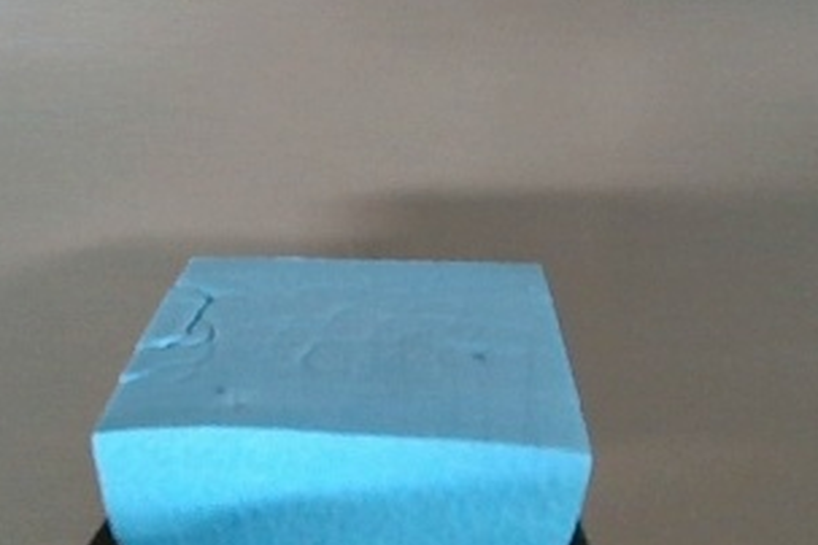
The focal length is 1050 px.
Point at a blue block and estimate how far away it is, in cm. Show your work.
Position in the image: (344, 441)
Edges: (114, 531), (573, 531)
Size in pixels = 573 - 114 = 459 px
Actual size ≈ 5.3 cm
Depth = focal length * actual size / size in pixels = 1050 * 5.3 / 459 = 12.1 cm
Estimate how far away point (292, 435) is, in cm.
11.7
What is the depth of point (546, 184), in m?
0.232
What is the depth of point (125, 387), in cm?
12.5
